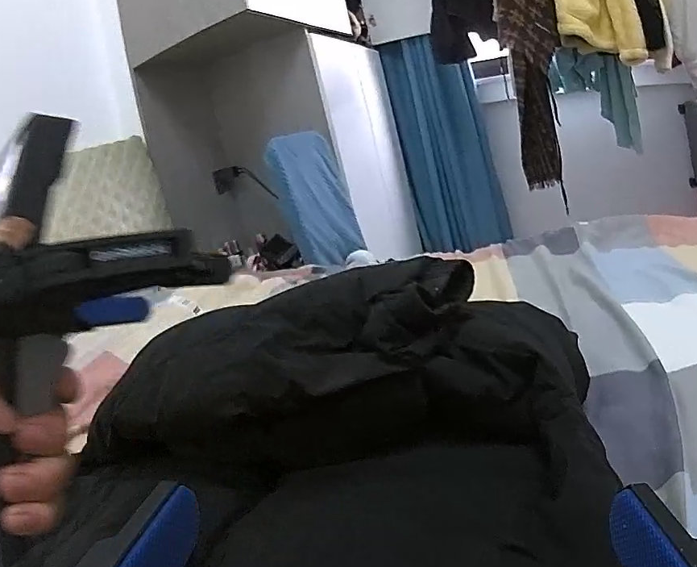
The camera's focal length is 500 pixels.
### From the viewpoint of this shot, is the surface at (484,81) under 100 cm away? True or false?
False.

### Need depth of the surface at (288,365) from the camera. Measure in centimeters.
I'd estimate 35.9 cm.

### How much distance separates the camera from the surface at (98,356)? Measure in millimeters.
It's about 800 mm away.

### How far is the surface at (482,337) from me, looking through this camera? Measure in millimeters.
It's roughly 357 mm from the lens.

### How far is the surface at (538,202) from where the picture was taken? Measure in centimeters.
220.6 cm.

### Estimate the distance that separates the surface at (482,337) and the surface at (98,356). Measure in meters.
About 0.708 m, straight-line.

